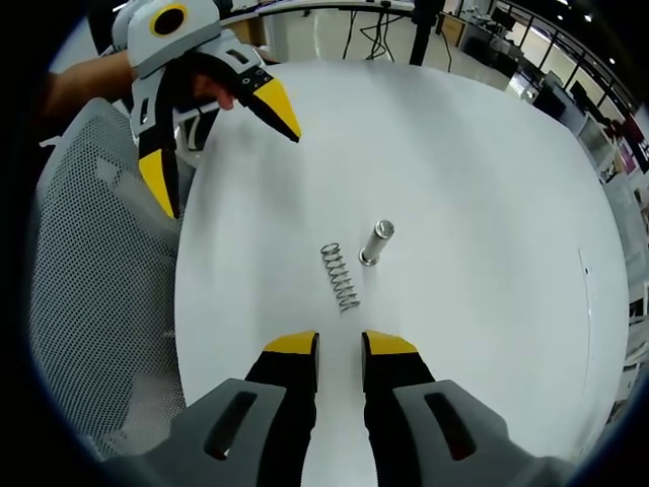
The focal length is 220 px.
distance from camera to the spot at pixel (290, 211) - 7.5 in
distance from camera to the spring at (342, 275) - 6.6 in
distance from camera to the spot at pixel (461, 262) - 6.8 in
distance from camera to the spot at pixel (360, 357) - 5.7 in
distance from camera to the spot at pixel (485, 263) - 6.8 in
